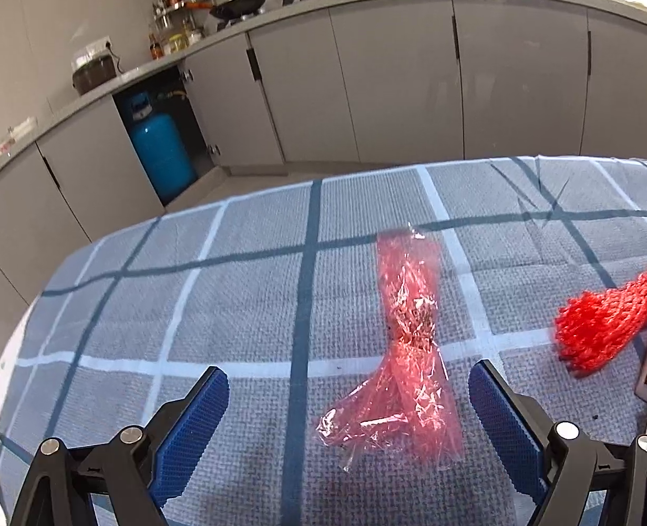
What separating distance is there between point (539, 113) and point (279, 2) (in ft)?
4.294

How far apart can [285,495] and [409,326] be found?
103 millimetres

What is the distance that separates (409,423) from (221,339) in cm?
13.6

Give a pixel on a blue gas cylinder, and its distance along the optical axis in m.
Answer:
(160, 149), 1.442 m

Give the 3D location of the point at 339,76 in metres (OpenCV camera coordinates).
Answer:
(0.048, -0.701, 1.073)

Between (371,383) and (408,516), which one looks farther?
(371,383)

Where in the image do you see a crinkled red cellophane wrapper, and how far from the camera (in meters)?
(410, 354), 0.141 meters

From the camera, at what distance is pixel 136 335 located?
0.749 feet

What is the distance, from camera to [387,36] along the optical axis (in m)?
0.883

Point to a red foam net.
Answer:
[612, 316]

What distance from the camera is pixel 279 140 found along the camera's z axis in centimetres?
142.7

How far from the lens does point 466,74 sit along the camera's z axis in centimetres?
85.0

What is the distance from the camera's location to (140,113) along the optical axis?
4.462 feet

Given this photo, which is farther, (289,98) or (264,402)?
(289,98)

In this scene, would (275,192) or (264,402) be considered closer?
(264,402)

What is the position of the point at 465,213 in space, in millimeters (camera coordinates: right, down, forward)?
(112, -41, 239)

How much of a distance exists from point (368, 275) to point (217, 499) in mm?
168

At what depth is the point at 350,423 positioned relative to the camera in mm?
139

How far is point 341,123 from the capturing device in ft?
3.997

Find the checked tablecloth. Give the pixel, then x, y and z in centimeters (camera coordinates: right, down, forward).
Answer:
[244, 312], at (-5.6, 3.4, 22.2)

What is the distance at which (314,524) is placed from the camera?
0.111 metres
